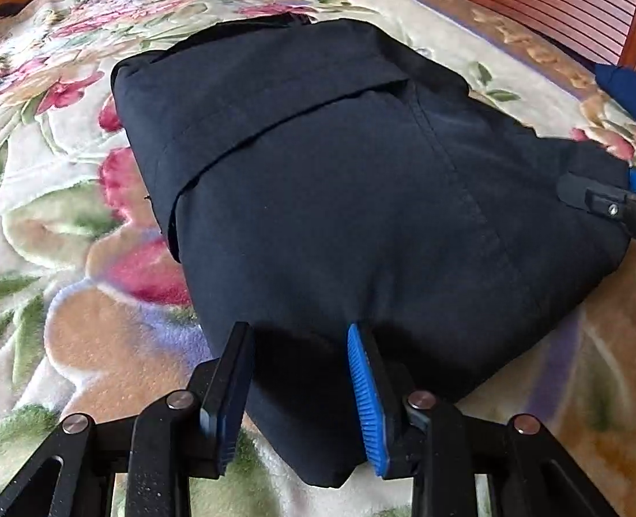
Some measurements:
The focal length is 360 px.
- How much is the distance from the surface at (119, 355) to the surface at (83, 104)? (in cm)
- My estimate is 30.1 cm.
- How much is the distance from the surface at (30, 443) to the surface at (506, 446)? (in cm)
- My estimate is 18.8 cm.
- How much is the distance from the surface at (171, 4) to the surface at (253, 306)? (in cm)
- My estimate is 75.4 cm.
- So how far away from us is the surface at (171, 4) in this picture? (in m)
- Depth: 0.559 m.
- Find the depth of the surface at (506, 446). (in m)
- Maybe 0.066 m.
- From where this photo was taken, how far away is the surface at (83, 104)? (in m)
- That's 0.293 m.
